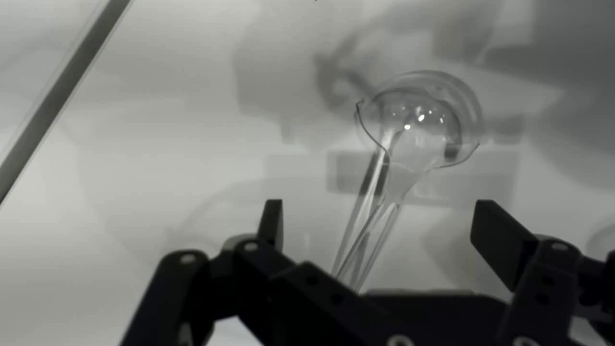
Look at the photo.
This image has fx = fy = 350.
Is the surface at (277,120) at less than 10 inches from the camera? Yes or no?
yes
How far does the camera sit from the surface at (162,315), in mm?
86 millimetres.
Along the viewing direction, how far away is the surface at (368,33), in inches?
Estimated at 7.3 inches.
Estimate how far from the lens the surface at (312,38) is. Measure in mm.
190 millimetres from the camera.
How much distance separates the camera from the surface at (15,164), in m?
About 0.255 metres.
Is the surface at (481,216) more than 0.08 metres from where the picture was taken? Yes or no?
yes
